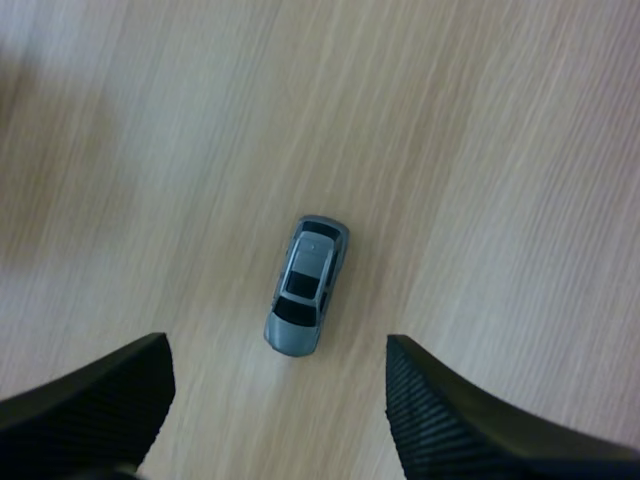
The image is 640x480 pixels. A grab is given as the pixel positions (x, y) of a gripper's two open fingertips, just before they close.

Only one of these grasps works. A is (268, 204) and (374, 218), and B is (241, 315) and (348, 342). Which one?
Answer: B

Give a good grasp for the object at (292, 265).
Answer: [[260, 268], [354, 299]]

